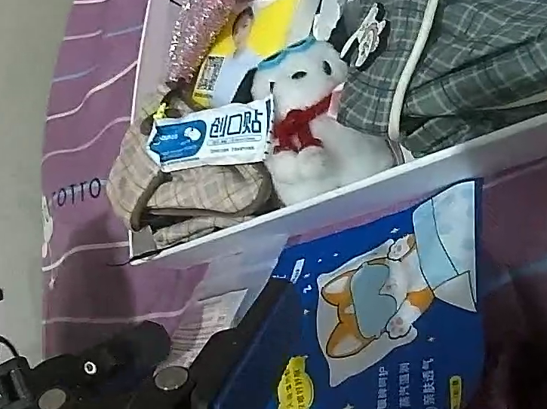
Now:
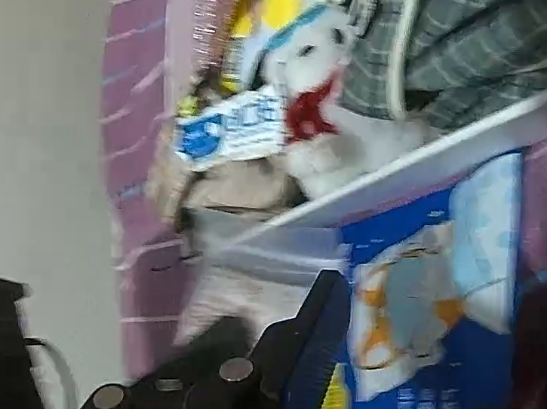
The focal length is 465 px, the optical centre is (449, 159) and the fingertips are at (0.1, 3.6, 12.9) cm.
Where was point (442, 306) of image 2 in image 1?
[414, 296]
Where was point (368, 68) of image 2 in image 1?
[373, 92]
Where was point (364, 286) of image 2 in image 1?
[326, 290]
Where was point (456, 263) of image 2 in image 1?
[424, 262]
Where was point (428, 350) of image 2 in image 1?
[404, 332]
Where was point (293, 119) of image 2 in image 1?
[281, 131]
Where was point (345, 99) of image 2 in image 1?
[346, 116]
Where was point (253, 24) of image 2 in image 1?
[237, 46]
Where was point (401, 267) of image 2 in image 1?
[366, 272]
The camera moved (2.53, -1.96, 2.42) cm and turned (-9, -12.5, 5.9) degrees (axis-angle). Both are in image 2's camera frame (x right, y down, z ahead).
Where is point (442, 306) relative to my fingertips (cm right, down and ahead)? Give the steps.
In image 1: (414, 296)
Lens distortion: small
Without the rotation = (414, 296) rotated by (9, 12.5, -5.9) degrees = (526, 218)
Parallax in y = 218 − 306 = -88 px
Pixels from centre = 218 − 159 = 59 px
Depth = (focal length × move down − pixels from centre × move ahead) / parallax = (465 × (-1.96) − 59 × 2.42) / (-88) = (-911.4 − 142.78) / (-88) = -1054.18 / (-88) = 12.0 cm
Right of the camera = (x − centre x) × depth / focal length = (442 − 449) × 12.0 / 465 = -0.2 cm
Down from the camera = (y − centre y) × depth / focal length = (306 − 159) × 12.0 / 465 = 3.8 cm
Offset = (right, down, depth) − fingertips = (-0.2, 3.8, 12.0) − (0.1, 3.6, 12.9) = (-0.3, 0.2, -0.9) cm
Would the fingertips close on that exact spot? yes
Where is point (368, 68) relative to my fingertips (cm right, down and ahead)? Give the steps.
In image 1: (373, 92)
Lens distortion: small
Without the rotation = (373, 92) rotated by (9, 12.5, -5.9) degrees = (464, 20)
Parallax in x = 464 − 368 = 96 px
Pixels from centre = 464 − 449 = 15 px
Depth = (focal length × move right − pixels from centre × move ahead) / parallax = (465 × 2.53 − 15 × 2.42) / 96 = (1176.45 − 36.3) / 96 = 1140.15 / 96 = 11.9 cm
Right of the camera = (x − centre x) × depth / focal length = (368 − 449) × 11.9 / 465 = -2.1 cm
Down from the camera = (y − centre y) × depth / focal length = (68 − 159) × 11.9 / 465 = -2.3 cm
Offset = (right, down, depth) − fingertips = (-2.1, -2.3, 11.9) − (0.1, 3.6, 12.9) = (-2.2, -5.9, -1.0) cm
Would the fingertips close on that exact spot? no
